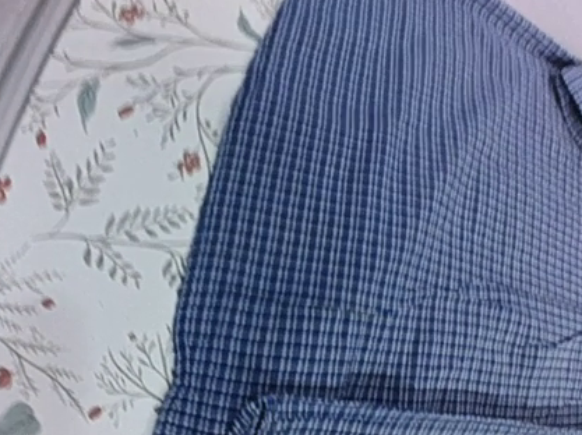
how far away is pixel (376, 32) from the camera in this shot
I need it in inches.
about 12.3 in
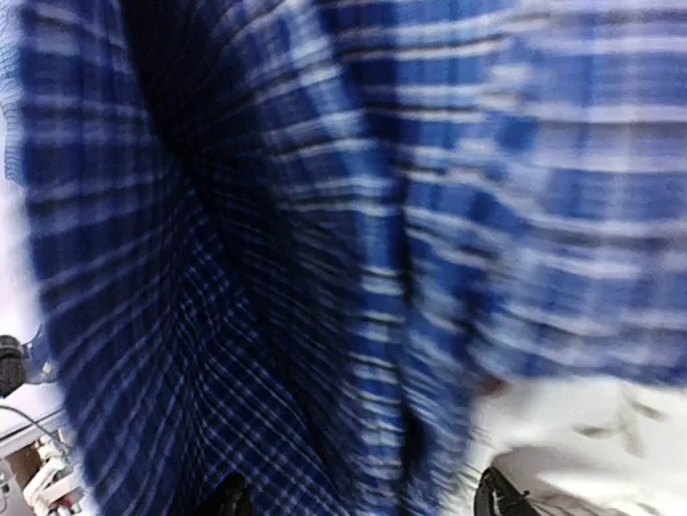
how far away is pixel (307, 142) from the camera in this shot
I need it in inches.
about 3.3 in
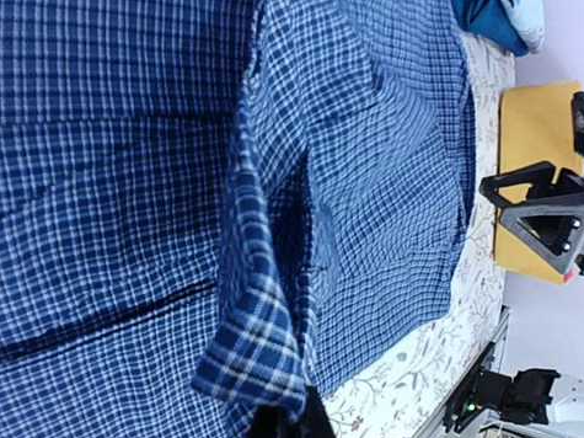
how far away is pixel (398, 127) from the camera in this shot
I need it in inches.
about 10.7 in
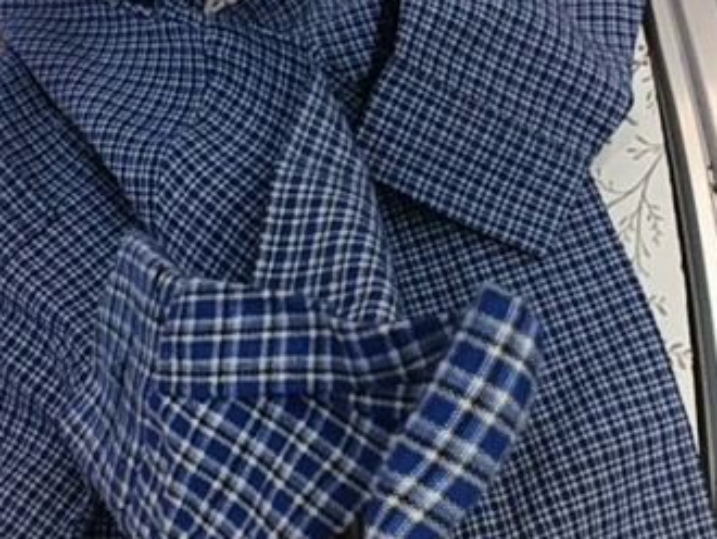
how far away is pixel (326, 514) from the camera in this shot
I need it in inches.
about 5.0 in
